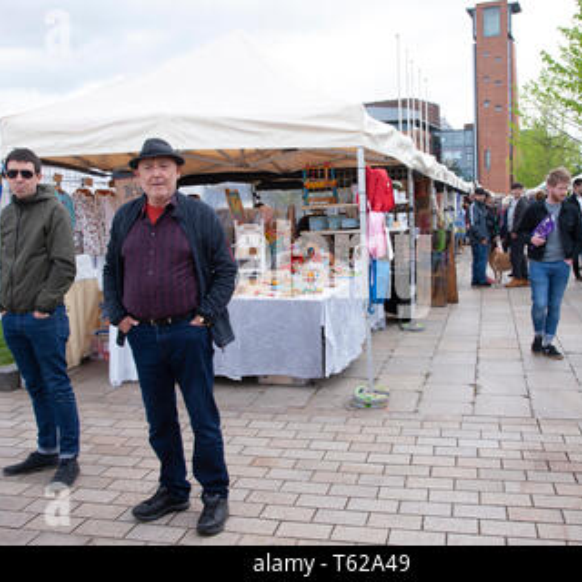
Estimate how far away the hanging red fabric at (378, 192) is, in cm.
544.1
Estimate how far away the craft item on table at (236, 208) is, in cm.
718.8
